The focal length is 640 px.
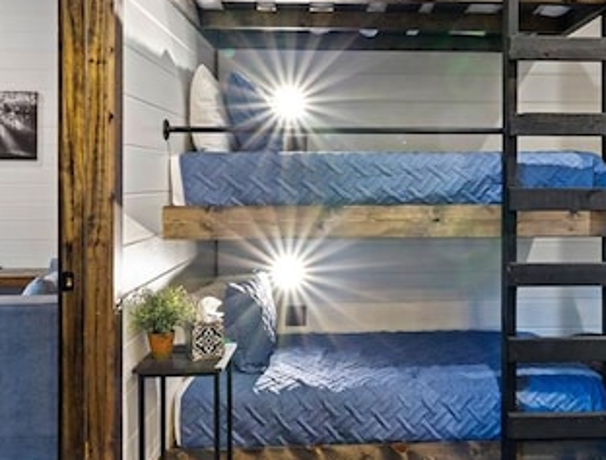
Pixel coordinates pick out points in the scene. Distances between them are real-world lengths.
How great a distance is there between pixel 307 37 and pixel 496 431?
2405 mm

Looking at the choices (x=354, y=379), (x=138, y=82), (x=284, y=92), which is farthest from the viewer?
(x=284, y=92)

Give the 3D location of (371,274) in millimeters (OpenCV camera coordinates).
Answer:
(440, 268, 3943)

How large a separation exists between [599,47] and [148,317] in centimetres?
219

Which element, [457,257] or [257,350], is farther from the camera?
[457,257]

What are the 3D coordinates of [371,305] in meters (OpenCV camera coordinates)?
(0.44, 0.46, 3.97)

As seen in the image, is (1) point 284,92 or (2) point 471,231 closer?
(2) point 471,231

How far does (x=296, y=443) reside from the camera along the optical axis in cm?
290

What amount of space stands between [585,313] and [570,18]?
1799mm

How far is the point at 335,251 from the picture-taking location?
3932mm

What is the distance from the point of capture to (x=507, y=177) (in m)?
2.73

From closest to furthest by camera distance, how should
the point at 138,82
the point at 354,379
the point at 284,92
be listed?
the point at 138,82 → the point at 354,379 → the point at 284,92

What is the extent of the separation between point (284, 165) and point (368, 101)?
1.24 m

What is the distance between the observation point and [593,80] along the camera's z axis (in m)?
3.69

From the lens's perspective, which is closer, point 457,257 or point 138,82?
point 138,82

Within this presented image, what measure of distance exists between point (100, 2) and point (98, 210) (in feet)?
2.22

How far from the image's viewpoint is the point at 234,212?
2870mm

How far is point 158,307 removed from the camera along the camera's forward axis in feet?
7.98

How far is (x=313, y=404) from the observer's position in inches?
114

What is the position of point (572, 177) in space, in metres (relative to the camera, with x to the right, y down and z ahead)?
(1.23, -0.24, 2.77)

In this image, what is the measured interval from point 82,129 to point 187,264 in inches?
54.9

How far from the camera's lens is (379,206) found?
2.85 m

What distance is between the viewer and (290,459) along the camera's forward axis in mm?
2904
